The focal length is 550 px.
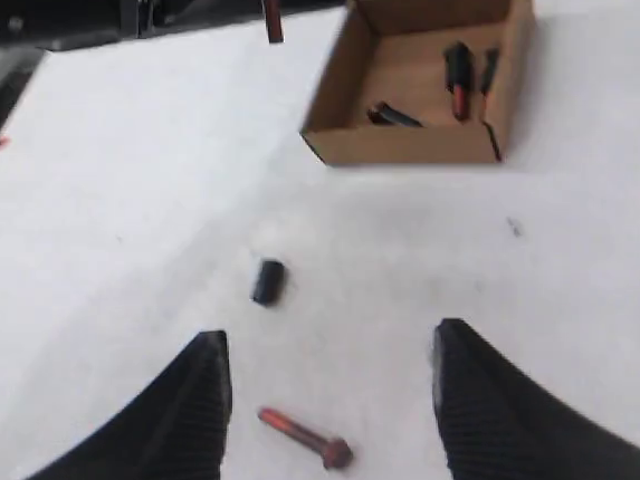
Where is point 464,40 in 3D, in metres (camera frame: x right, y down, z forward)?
(0.117, -0.162, 0.438)

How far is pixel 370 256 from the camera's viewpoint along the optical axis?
0.39 metres

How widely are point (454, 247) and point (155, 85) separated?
377 mm

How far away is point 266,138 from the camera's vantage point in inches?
18.70

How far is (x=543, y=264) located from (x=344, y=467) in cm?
17.0

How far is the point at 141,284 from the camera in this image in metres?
0.46

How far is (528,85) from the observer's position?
15.37 inches

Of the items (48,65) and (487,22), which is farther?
(48,65)

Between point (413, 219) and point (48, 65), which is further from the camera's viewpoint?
point (48, 65)

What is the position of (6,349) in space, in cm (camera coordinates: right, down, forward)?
(-27.7, 9.6, 49.5)

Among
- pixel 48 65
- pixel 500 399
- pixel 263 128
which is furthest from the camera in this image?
pixel 48 65

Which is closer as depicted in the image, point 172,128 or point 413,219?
point 413,219

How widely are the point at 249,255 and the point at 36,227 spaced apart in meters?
0.26

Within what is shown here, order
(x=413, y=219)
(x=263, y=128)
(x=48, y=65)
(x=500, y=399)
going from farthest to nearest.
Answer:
(x=48, y=65)
(x=263, y=128)
(x=413, y=219)
(x=500, y=399)

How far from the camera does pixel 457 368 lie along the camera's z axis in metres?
0.10

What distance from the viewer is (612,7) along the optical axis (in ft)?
1.28

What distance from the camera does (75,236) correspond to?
1.712 feet

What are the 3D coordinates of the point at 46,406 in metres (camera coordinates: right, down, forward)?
(-0.218, 0.132, 0.450)

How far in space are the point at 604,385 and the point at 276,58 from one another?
0.38m

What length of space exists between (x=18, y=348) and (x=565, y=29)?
0.52 m

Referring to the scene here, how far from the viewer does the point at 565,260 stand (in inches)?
12.93

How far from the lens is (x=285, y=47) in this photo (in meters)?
0.51

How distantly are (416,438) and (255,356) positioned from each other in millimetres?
124
